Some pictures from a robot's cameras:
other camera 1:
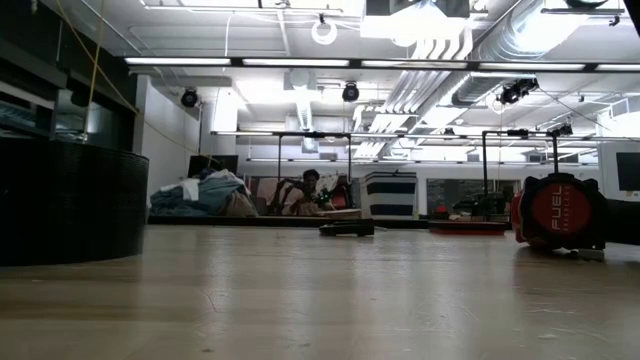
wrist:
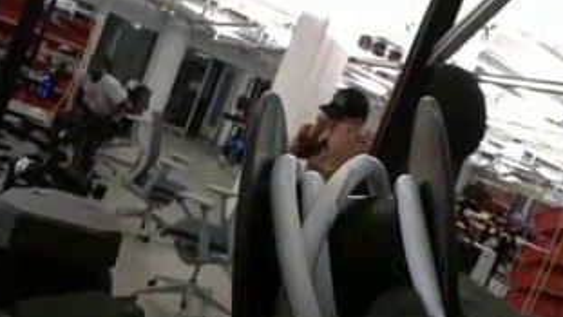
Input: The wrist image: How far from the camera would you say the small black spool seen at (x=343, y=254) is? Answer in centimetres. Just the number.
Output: 10.9
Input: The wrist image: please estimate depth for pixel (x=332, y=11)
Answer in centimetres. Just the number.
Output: 522.3
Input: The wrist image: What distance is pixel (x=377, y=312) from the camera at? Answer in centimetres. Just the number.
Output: 8.3
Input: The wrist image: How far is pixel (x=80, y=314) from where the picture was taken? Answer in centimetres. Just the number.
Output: 29.3
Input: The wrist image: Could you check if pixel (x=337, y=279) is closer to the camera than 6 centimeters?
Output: Nope.
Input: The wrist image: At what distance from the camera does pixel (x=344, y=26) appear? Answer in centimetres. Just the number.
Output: 516.7
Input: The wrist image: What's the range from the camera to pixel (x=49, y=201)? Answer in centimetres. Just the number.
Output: 35.0
